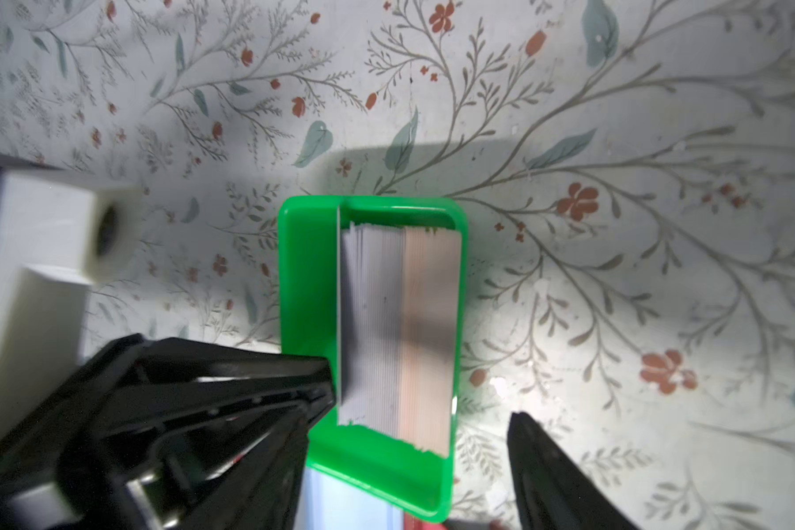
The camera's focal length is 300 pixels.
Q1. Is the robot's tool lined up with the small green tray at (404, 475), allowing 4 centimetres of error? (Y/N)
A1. N

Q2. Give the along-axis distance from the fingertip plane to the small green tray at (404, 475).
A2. 1 inch more.

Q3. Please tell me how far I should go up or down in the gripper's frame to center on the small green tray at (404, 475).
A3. The gripper should go 6.5 centimetres down.

